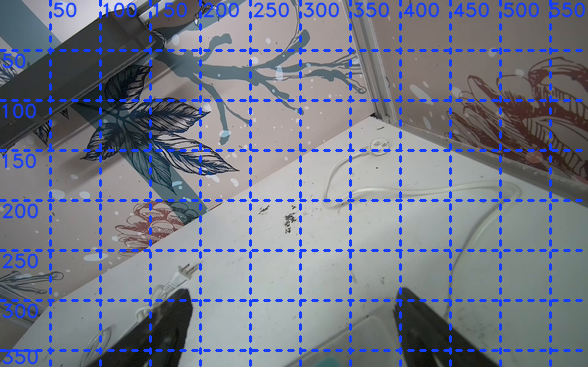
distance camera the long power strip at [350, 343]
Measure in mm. Approx. 198 mm
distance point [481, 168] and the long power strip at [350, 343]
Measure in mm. Approx. 262 mm
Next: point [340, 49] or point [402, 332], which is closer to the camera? Point [402, 332]
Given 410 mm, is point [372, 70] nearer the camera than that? No
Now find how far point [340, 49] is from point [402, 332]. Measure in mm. Approx. 561 mm
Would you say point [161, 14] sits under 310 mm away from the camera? No
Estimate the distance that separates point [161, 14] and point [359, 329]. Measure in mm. Approx. 623 mm
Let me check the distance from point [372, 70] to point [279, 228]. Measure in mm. Approx. 432 mm
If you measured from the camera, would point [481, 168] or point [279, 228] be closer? Point [481, 168]
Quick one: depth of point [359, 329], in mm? Approx. 204 mm
